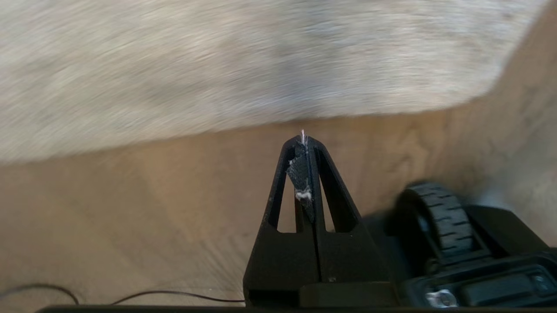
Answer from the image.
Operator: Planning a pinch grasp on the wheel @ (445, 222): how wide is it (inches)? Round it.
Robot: To fit around the wheel @ (445, 222), the fingers should spread 3 inches.
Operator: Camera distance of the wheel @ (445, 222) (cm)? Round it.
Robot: The depth of the wheel @ (445, 222) is 45 centimetres.
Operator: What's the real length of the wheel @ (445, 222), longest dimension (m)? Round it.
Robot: Judging from the image, the wheel @ (445, 222) is about 0.13 metres long.
